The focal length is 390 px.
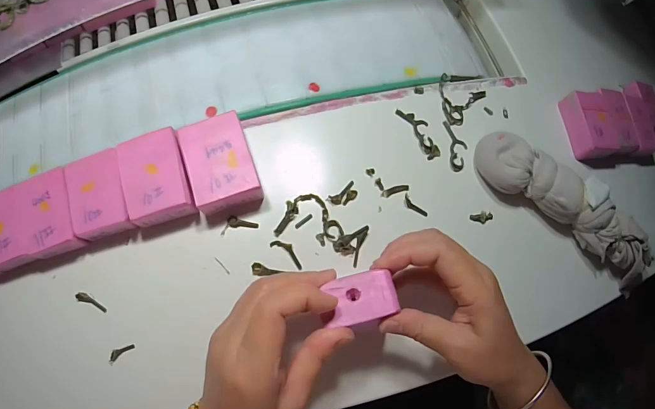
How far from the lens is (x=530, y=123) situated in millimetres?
375

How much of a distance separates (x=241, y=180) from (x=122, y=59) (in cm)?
19.5

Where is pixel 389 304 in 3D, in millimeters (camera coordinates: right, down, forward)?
(41, 63, 243)

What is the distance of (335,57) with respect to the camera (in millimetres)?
355

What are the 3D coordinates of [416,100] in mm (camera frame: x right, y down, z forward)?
(90, -101, 364)

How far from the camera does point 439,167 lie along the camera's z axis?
0.348m

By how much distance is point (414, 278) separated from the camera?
0.300 metres

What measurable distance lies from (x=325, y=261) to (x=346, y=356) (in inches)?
3.16

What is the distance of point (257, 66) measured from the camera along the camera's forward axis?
344mm

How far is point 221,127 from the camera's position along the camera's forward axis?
0.993ft

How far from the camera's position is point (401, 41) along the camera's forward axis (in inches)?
14.47

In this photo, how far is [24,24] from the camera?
24.1 centimetres

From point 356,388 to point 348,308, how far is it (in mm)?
99

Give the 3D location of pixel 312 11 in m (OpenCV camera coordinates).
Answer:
(-0.006, -0.201, 0.370)

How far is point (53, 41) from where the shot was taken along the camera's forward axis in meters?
0.339

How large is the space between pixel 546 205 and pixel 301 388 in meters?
0.272
